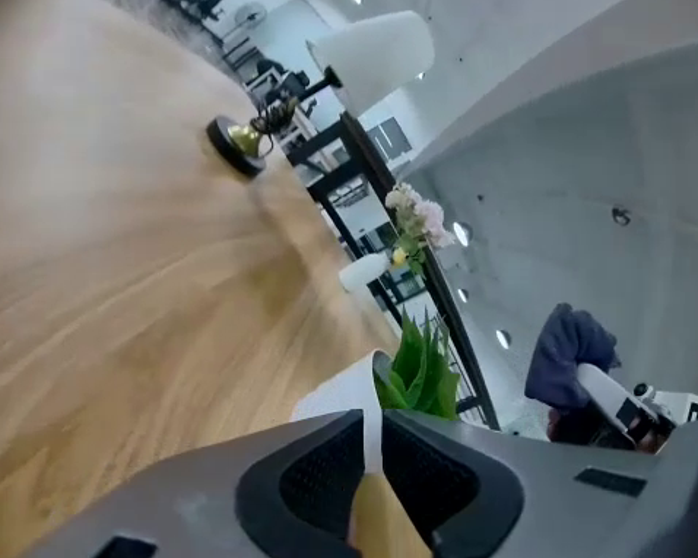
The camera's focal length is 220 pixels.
So how far is the white pot at pixel (335, 399) from the point at (273, 192)? Report lengths in millimetres.
Answer: 414
Based on this photo, what's the distance between the point at (539, 181) and the point at (197, 292)? Report lengths in millimetres.
Answer: 3894
Is the white pot at pixel (335, 399) at less than 80 millimeters from the camera? Answer yes or no.
Answer: no
What distance is the point at (231, 415) from the camera at? Report lengths in millimetres.
Answer: 127
Now determine: the point at (310, 164) or the point at (294, 348), which is farther from the camera?
Answer: point at (310, 164)
From the camera, how far is the point at (539, 181)? Report lengths in millimetres.
Answer: 2417
Estimate how far from the lens the point at (246, 383) is. Report lengths in millimetres.
Answer: 155
